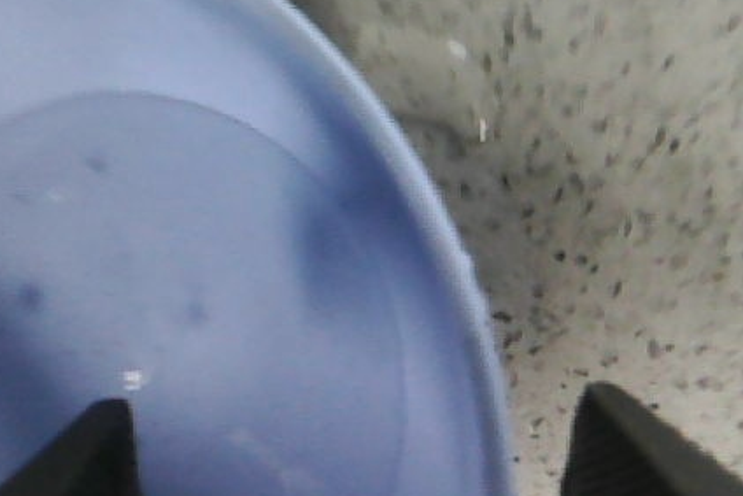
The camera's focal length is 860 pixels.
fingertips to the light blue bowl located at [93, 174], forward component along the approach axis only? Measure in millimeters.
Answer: 60 mm
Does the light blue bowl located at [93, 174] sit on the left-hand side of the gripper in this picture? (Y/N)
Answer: Y
